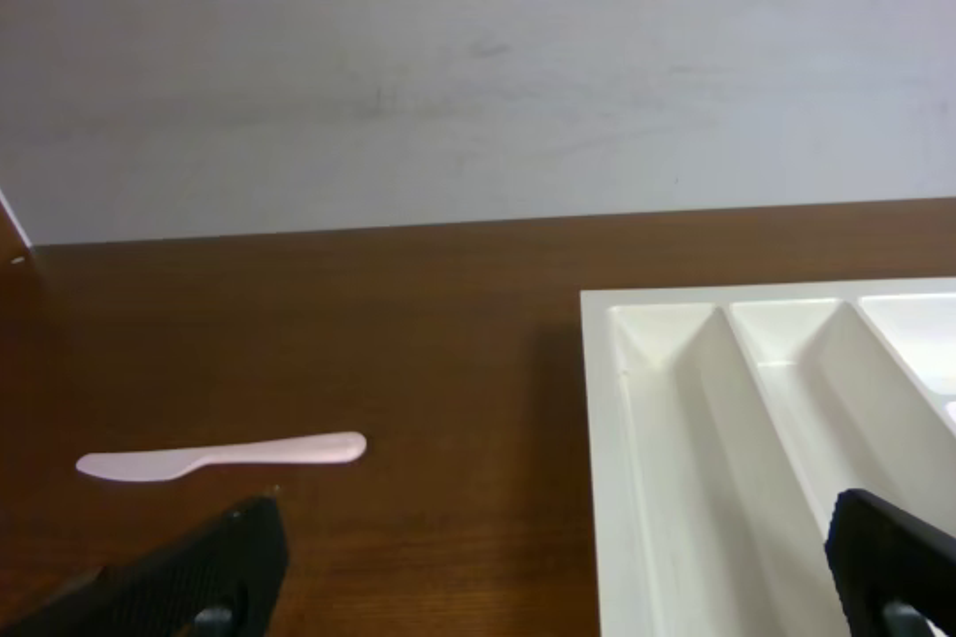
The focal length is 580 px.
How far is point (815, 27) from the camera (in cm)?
53.4
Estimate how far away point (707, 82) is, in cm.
55.6
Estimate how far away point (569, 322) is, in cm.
44.7
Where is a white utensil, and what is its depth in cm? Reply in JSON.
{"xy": [333, 448], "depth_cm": 34.1}
